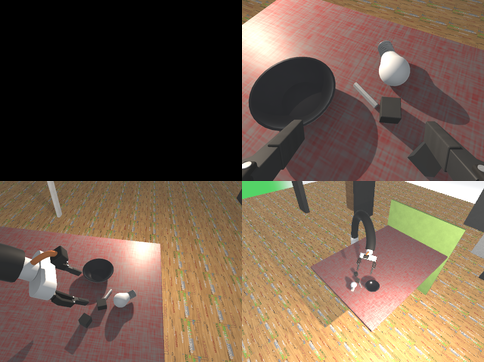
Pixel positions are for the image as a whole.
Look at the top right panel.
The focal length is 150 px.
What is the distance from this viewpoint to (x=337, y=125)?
21.1 centimetres

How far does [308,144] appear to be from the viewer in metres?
0.199

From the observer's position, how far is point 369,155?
0.192m

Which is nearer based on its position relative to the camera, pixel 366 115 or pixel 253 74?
pixel 366 115

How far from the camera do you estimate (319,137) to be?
8.01 inches

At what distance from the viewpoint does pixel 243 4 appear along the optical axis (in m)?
1.551

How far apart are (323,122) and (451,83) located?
219 millimetres

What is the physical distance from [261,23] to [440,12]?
1.637 meters

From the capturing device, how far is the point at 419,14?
1445 millimetres

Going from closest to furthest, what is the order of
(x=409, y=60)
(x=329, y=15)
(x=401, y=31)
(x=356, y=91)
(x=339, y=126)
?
(x=339, y=126) → (x=356, y=91) → (x=409, y=60) → (x=401, y=31) → (x=329, y=15)

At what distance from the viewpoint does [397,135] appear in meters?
0.204

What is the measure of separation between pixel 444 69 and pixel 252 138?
1.060 feet

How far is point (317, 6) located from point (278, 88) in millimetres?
239

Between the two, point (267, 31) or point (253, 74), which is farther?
point (267, 31)

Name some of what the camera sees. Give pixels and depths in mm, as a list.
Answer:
- bowl (291, 92): 234 mm
- bulb (392, 65): 206 mm
- block (390, 110): 195 mm

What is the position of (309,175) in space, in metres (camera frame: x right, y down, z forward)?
(-0.066, 0.106, 0.181)

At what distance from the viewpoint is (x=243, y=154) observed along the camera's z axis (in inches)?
7.62

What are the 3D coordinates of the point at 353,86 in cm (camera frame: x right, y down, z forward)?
(-1.6, -0.6, 24.3)
